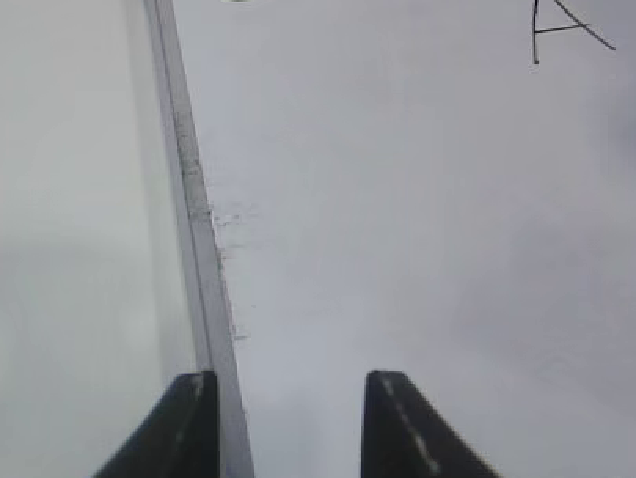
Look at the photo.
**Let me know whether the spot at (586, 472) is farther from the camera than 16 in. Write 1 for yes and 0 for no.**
0

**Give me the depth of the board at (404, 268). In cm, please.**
38.8 cm.

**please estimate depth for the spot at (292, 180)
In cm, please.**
42.4 cm.

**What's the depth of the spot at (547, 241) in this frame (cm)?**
40.0 cm.

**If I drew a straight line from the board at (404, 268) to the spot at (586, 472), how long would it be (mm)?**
121 mm.

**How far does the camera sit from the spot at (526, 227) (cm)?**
40.5 cm.

